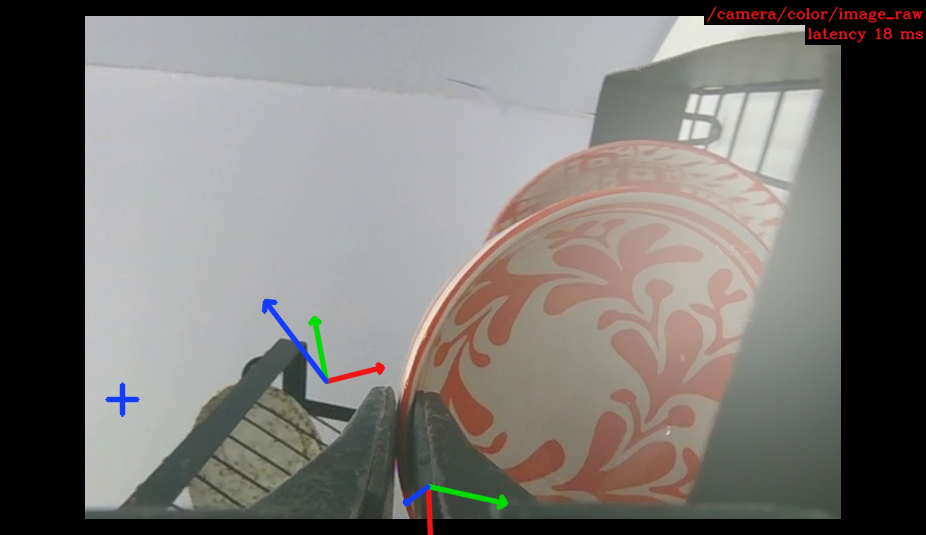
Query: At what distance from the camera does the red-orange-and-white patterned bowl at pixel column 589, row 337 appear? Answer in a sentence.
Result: The red-orange-and-white patterned bowl at pixel column 589, row 337 has a depth from the camera of 16.3 centimeters.
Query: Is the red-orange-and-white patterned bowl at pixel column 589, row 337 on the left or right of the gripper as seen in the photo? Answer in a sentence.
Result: Compared with the jaws, the red-orange-and-white patterned bowl at pixel column 589, row 337 is off to the right.
